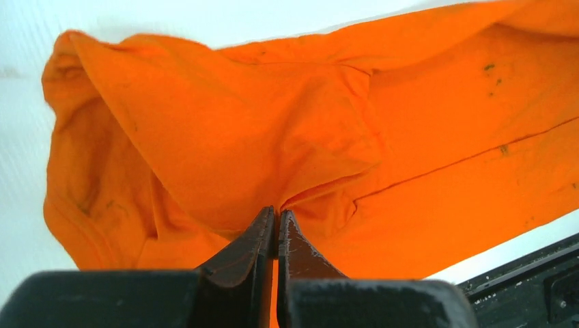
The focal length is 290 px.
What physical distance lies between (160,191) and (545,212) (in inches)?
17.30

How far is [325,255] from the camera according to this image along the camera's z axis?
274 millimetres

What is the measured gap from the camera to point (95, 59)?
17.5 cm

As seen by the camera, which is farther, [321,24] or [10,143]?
[321,24]

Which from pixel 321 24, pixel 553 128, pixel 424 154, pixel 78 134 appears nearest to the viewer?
pixel 78 134

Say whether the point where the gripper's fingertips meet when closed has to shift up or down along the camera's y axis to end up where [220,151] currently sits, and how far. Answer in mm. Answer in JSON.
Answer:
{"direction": "up", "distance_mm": 35}

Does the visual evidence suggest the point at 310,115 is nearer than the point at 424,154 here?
Yes

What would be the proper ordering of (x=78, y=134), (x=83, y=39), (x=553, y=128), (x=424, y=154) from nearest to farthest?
(x=83, y=39)
(x=78, y=134)
(x=424, y=154)
(x=553, y=128)

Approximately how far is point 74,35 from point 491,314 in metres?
0.508

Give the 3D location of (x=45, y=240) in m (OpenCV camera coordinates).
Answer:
(-0.177, 0.053, 0.206)

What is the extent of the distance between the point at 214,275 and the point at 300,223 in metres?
0.187

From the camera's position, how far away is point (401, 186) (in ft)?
0.951

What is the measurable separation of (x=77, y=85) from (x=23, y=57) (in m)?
0.035

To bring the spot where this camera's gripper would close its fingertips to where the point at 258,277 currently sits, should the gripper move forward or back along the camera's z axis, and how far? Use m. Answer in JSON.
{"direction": "back", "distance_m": 0.071}

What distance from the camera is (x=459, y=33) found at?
266 millimetres

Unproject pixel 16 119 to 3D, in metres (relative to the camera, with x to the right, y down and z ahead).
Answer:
(-0.182, -0.031, 0.190)

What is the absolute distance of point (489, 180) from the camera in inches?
12.74

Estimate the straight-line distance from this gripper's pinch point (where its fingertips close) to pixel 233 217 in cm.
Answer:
7.5

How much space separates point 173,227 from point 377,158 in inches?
7.13

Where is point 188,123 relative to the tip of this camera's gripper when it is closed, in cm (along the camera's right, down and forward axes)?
(-6.3, -5.4, 5.0)

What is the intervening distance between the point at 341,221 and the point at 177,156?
149mm

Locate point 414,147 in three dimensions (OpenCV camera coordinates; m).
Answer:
(0.119, -0.019, 0.288)

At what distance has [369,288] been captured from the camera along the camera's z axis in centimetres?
3.3

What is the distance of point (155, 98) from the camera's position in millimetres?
188

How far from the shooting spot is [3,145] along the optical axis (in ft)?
0.623

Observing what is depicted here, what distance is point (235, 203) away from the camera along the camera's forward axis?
212 millimetres
